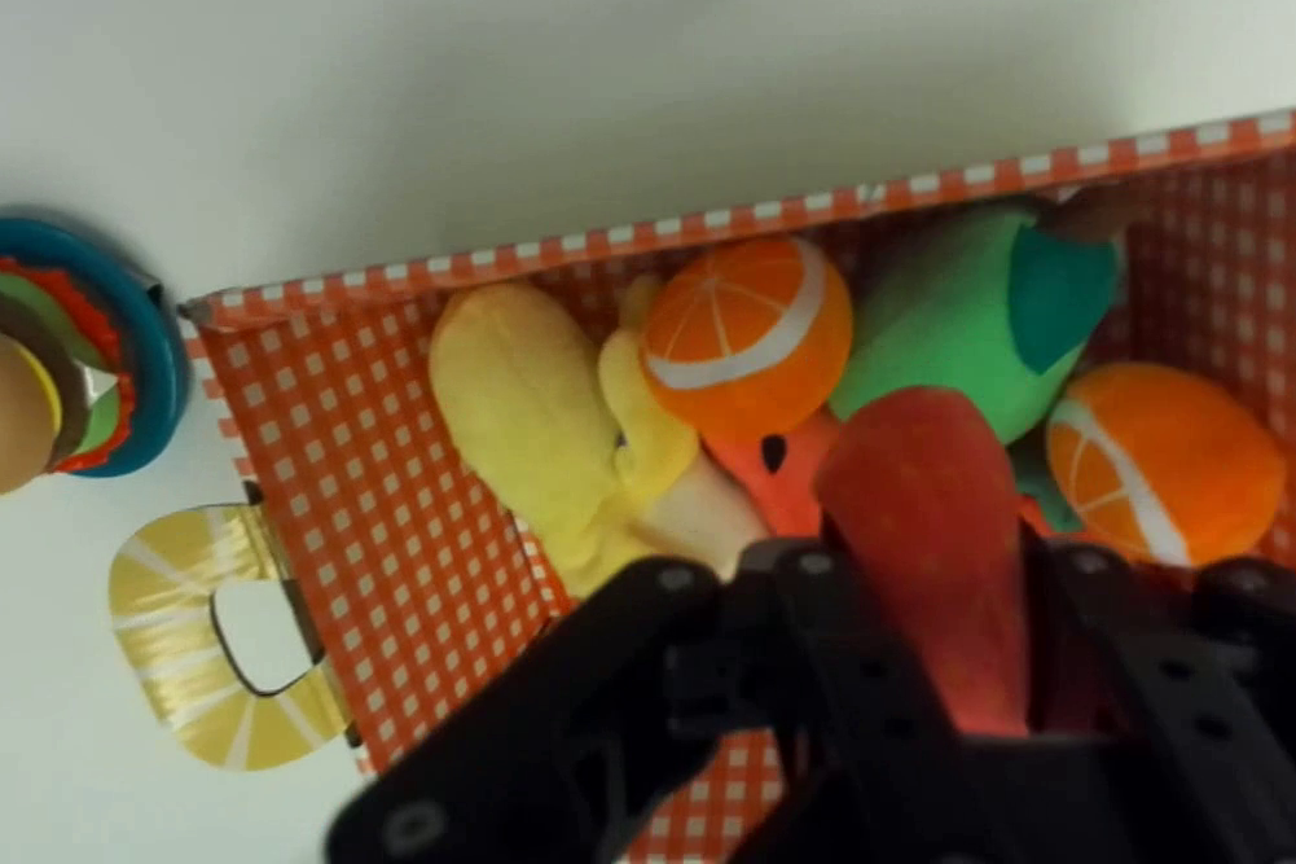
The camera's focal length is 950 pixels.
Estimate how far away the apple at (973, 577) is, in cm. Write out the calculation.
True span ≈ 4.9 cm
Edge pixels: (866, 409), (1031, 668)
Apparent span = √((1031 - 866)² + (668 - 409)²) = 307 px
Depth = focal length × true span / apparent span = 950 × 4.9 / 307 = 15.2 cm
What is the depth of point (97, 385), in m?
0.316
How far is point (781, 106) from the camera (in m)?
0.285
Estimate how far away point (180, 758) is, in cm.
42.4
